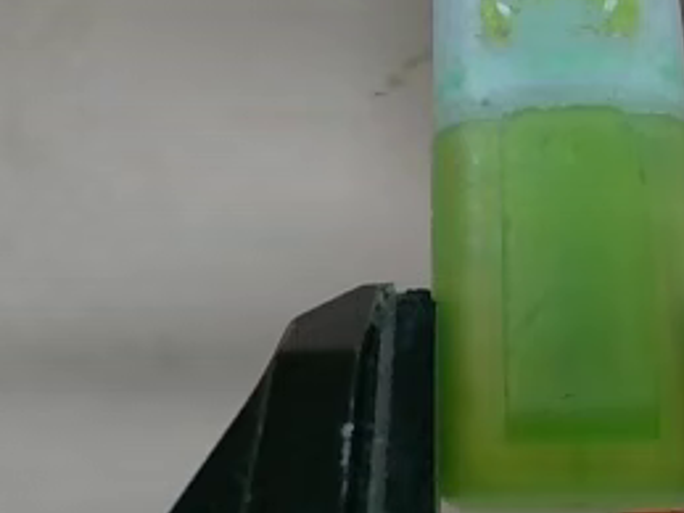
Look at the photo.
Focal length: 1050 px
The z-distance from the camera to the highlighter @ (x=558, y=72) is 93 mm.
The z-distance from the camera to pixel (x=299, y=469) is 67 mm.
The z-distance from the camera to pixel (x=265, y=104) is 206 mm.
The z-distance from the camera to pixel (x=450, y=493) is 86 mm.
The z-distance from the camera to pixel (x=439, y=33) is 100 mm.
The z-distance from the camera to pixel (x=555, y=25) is 95 mm.
